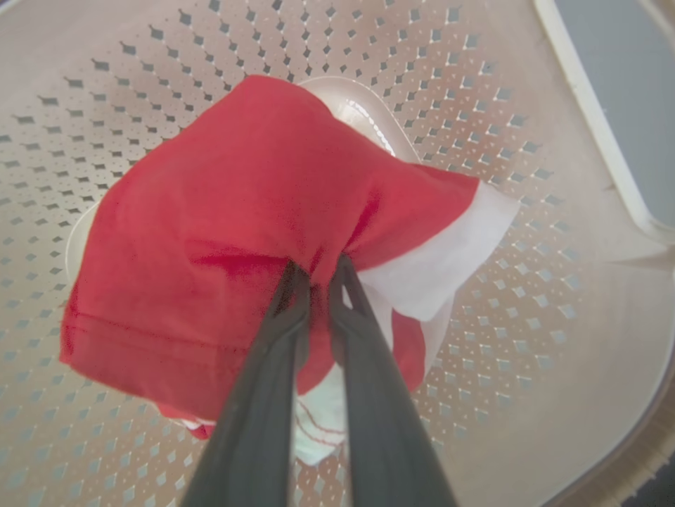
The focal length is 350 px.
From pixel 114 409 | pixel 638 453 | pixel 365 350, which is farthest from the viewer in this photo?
pixel 114 409

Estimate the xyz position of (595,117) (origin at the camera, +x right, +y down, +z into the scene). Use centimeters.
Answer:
(9.3, -4.9, 12.4)

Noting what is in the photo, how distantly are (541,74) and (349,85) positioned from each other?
124mm

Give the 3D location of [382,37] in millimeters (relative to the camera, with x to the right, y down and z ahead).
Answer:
(24, -114, 180)

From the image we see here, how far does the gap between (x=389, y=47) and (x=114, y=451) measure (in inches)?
10.83

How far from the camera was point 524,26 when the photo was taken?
0.412 feet

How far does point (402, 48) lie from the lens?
0.181 metres

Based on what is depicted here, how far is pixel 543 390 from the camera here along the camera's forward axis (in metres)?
0.162

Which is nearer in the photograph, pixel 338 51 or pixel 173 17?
pixel 173 17

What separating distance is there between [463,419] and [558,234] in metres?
0.102

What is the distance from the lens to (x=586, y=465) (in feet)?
0.420

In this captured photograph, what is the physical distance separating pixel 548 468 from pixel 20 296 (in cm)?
26.8

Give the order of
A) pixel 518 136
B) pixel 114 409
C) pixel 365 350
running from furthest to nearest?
pixel 114 409 > pixel 518 136 > pixel 365 350

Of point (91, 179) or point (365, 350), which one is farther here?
point (91, 179)

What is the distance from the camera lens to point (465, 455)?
0.159 meters

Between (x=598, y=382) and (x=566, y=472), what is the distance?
0.127 feet

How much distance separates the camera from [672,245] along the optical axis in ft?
0.393

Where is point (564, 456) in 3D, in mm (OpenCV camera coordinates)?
(88, 78, 135)

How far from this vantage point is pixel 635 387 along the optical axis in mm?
131

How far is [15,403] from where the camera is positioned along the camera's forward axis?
0.162m

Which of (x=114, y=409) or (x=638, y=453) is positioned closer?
(x=638, y=453)

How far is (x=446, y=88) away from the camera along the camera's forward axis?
0.593ft

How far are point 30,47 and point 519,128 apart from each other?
0.632 ft
